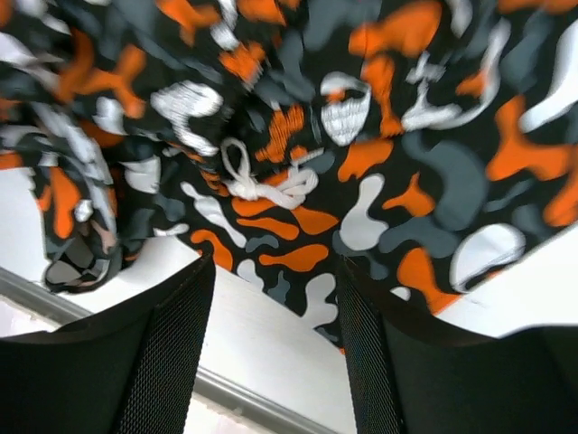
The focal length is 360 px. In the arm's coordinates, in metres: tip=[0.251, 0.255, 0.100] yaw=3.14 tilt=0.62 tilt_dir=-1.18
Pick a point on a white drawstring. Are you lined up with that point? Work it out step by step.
White drawstring: pixel (290, 193)
Where the gripper would land if lowered straight down: (312, 212)
Error right in the image ≈ -0.014 m
Error up in the image ≈ 0.011 m
Image right, in the arm's axes = (cos(yaw), sin(yaw)) = (cos(3.14), sin(3.14)) = (-1.000, 0.002)
Image up, in the arm's axes = (-sin(yaw), cos(yaw)) = (-0.002, -1.000)
Move = error right × image right + error up × image up = -0.014 × (-1.000, 0.002) + 0.011 × (-0.002, -1.000) = (0.014, -0.011) m
New position = tip + move = (0.251, 0.255) + (0.014, -0.011) = (0.265, 0.244) m
Distance to move = √(0.014² + (-0.011)²) = 0.018 m
Lined up (within 0.02 m)? 0.018 < 0.02, so yes
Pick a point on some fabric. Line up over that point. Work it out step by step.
Fabric: pixel (428, 112)
Where the gripper would land if lowered straight down: (312, 212)
Error right in the image ≈ 0.060 m
Error up in the image ≈ 0.059 m
Image right, in the arm's axes = (cos(yaw), sin(yaw)) = (cos(3.14), sin(3.14)) = (-1.000, 0.002)
Image up, in the arm's axes = (-sin(yaw), cos(yaw)) = (-0.002, -1.000)
Move = error right × image right + error up × image up = 0.060 × (-1.000, 0.002) + 0.059 × (-0.002, -1.000) = (-0.060, -0.059) m
New position = tip + move = (0.251, 0.255) + (-0.060, -0.059) = (0.191, 0.196) m
Distance to move = √((-0.060)² + (-0.059)²) = 0.084 m
Lined up to begin with (within 0.02 m)? 0.084 ≥ 0.02, so no
